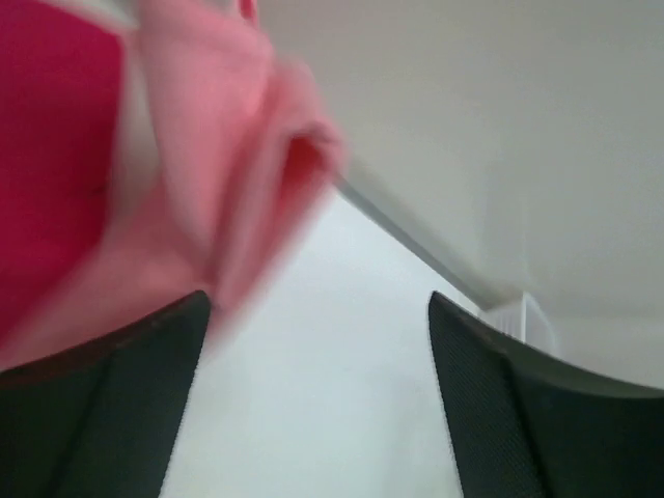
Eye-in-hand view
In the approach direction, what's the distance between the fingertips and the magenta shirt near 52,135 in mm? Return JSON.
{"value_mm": 134}
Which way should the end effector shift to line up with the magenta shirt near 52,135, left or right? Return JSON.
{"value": "left"}
